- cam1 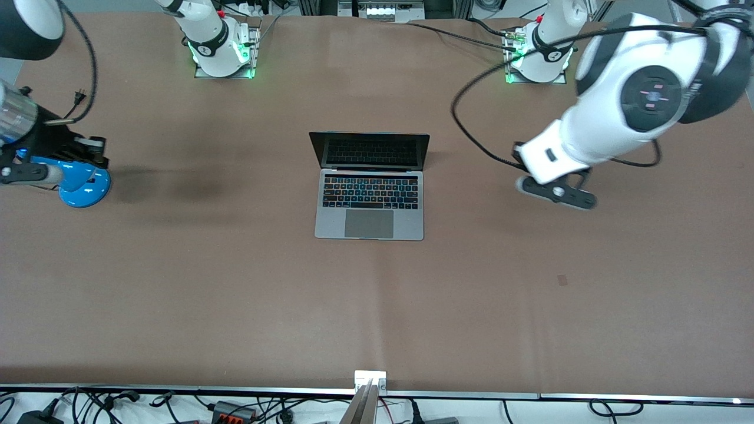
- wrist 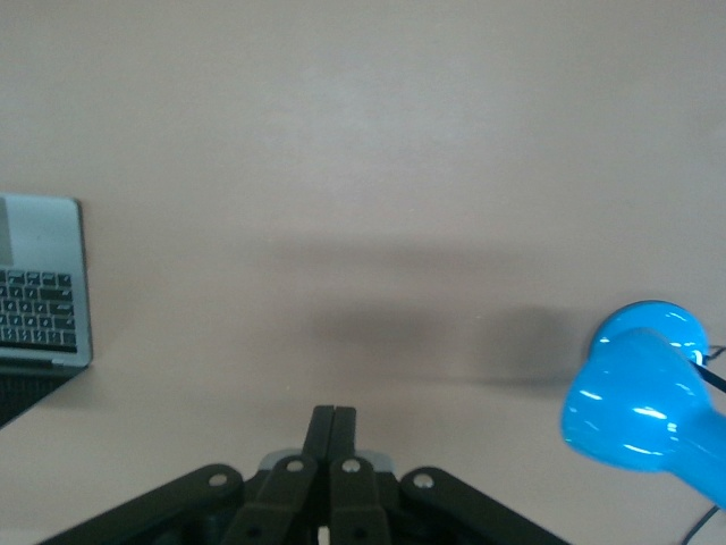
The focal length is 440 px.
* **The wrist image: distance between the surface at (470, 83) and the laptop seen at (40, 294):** 22.4 inches
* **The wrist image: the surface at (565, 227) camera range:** 20.0 inches
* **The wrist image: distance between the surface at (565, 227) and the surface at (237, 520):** 19.9 inches
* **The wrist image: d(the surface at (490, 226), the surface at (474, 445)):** 11.3 inches
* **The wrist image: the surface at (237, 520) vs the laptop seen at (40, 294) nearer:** The surface at (237, 520)
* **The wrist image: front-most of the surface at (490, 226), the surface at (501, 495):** The surface at (490, 226)
